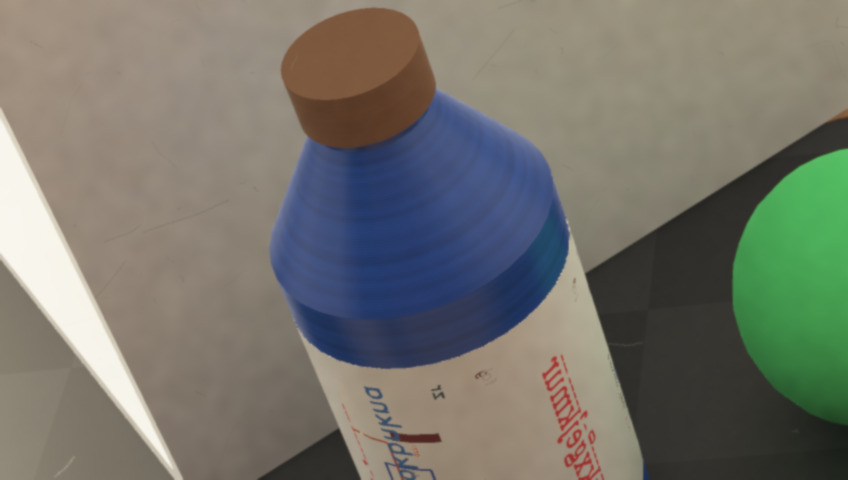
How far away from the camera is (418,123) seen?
536 millimetres

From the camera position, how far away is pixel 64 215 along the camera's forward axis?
59.9 centimetres

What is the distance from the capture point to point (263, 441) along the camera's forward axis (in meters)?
0.662

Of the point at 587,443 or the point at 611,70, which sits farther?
the point at 611,70

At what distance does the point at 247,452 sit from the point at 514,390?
12.4cm

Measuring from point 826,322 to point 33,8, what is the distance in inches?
7.50

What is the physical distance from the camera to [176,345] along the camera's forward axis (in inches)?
24.93

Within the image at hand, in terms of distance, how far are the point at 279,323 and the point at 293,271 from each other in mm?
96

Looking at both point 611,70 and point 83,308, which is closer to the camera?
point 611,70

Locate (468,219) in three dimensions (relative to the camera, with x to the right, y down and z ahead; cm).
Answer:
(0.9, -0.4, 53.9)

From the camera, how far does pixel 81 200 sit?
0.599 metres

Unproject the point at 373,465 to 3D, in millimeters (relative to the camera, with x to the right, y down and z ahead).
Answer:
(-11, 51, 581)

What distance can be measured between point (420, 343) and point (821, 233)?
0.334ft

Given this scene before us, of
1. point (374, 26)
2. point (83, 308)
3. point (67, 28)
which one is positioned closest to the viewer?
point (374, 26)

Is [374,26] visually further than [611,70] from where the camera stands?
No

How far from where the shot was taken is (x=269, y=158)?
0.621m

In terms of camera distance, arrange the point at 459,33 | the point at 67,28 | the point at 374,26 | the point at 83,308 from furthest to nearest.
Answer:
the point at 83,308 > the point at 459,33 > the point at 67,28 > the point at 374,26

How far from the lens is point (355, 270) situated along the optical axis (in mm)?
540

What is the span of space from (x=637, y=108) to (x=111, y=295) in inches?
5.91

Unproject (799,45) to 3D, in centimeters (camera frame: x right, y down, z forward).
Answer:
(10.1, -5.2, 69.2)

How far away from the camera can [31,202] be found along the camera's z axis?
2.529 feet

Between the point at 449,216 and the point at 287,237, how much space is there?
0.039 metres

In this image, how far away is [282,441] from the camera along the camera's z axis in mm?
666
